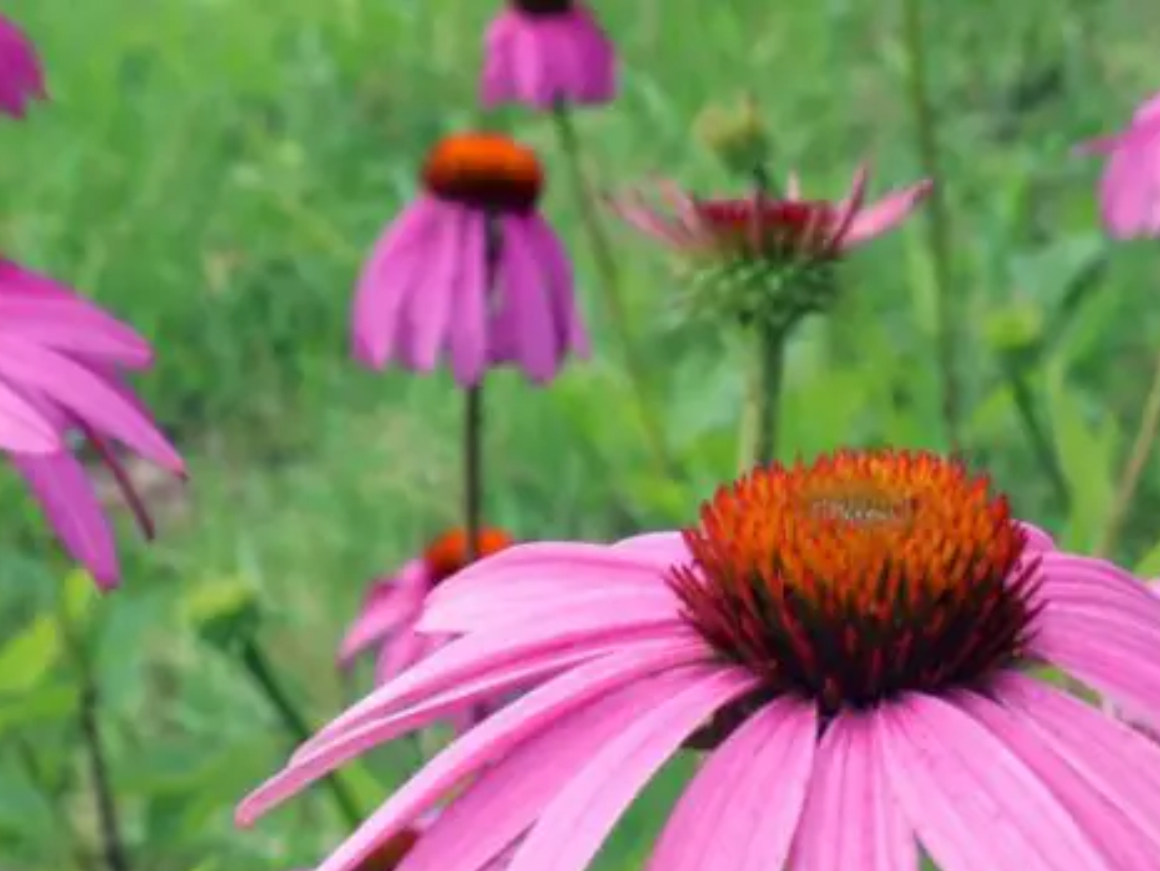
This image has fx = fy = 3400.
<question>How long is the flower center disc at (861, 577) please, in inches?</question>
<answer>That's around 1.2in.</answer>
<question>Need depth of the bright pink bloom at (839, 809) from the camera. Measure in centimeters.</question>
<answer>Somewhere near 27.9cm.</answer>
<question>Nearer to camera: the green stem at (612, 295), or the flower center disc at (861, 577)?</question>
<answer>The flower center disc is closest.</answer>
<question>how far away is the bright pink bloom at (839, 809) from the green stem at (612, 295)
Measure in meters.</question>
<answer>My estimate is 0.365m.</answer>
